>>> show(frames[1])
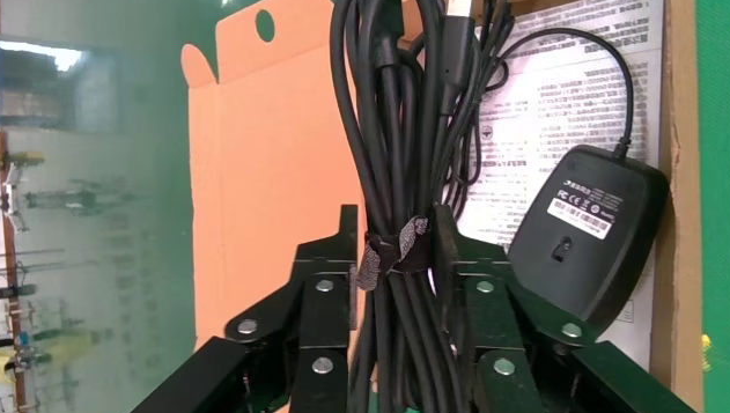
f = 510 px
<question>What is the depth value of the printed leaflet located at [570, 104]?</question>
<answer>25.3 cm</answer>
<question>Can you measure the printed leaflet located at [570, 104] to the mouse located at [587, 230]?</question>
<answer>6.5 cm</answer>
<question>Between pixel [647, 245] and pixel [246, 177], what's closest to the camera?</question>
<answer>pixel [647, 245]</answer>
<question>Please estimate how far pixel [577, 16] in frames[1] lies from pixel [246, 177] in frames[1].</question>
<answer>29.3 cm</answer>
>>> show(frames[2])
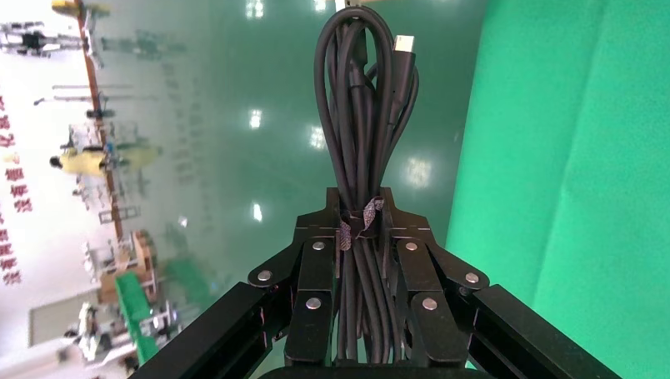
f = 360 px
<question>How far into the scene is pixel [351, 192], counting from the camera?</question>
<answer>15.4 cm</answer>
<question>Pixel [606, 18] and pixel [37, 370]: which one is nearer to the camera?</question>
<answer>pixel [606, 18]</answer>
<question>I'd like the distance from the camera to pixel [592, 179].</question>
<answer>33.3 cm</answer>
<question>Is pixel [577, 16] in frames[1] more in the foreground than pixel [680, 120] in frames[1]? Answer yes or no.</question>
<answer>no</answer>
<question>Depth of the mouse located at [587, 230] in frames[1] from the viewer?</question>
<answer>23.4 cm</answer>
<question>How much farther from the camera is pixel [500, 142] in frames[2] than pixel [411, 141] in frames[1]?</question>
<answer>24.4 cm</answer>
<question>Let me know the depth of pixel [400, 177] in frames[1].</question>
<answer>14.7 cm</answer>
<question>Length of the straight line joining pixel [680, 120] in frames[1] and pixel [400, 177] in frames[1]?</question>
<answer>13.1 cm</answer>
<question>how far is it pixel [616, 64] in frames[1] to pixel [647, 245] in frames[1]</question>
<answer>8.6 cm</answer>
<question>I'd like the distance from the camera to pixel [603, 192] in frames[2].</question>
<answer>32.8 cm</answer>
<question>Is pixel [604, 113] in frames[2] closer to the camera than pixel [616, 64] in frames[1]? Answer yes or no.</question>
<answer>no</answer>
